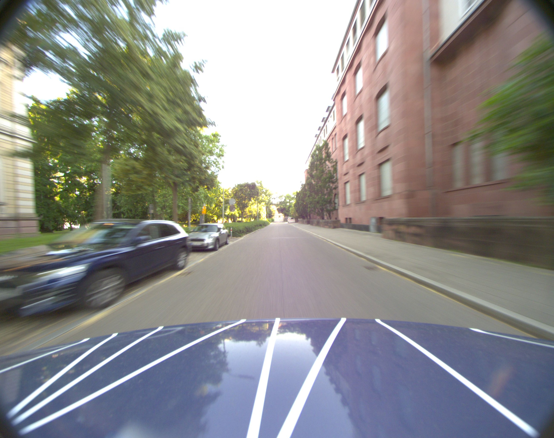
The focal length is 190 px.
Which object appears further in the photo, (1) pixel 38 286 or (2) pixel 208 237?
(2) pixel 208 237

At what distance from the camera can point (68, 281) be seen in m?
3.17

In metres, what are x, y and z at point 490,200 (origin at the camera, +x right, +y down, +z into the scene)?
(8.75, -0.87, 8.01)

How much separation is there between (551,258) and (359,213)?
12.3m

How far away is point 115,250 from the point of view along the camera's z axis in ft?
14.0

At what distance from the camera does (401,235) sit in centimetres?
920

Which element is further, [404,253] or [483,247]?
[404,253]

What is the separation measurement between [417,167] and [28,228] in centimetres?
2694

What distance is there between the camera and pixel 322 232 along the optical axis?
19466 mm

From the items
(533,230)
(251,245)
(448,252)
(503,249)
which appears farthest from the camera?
(251,245)

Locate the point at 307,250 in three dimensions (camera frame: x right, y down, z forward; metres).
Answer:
(1.51, 1.51, 9.88)

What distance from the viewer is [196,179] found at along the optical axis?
14339mm

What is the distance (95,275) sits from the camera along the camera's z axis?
11.3 feet

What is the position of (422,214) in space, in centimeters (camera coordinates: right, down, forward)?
(752, -34, 1016)

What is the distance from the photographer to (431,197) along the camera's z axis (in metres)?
10.1

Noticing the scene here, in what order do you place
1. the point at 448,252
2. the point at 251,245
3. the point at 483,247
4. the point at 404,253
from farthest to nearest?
1. the point at 251,245
2. the point at 404,253
3. the point at 448,252
4. the point at 483,247

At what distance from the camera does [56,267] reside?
324 centimetres

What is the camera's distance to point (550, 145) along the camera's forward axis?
429 cm

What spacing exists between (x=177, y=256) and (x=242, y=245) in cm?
667

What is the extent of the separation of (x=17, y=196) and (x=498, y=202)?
94.7 ft

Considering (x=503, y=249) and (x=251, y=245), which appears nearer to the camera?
(x=503, y=249)

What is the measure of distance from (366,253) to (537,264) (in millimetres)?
4327

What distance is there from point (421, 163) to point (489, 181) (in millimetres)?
2748
